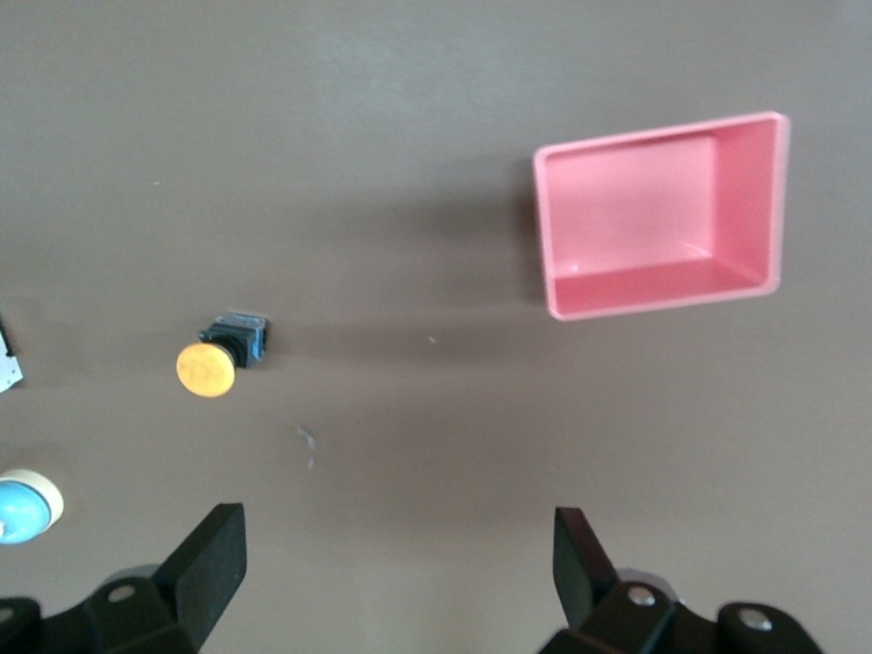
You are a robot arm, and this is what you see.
**In a selfie-style mirrored version of this photo, is the yellow button near x=205, y=364 on the right side?**
Yes.

**Hooking the yellow button near x=205, y=364 and towing it leftward across the picture would take it which way, away from the centre or toward the centre?**
Away from the centre.

